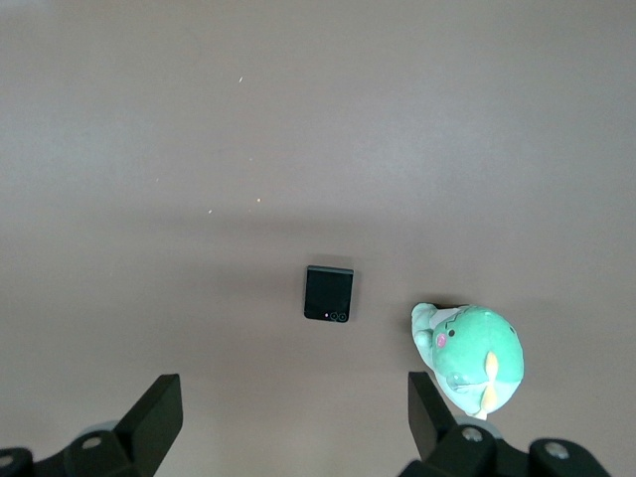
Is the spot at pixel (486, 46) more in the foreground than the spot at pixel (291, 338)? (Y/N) Y
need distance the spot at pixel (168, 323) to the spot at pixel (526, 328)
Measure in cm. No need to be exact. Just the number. 57
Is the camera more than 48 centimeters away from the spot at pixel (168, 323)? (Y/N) Y
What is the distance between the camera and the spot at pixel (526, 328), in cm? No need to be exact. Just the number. 58
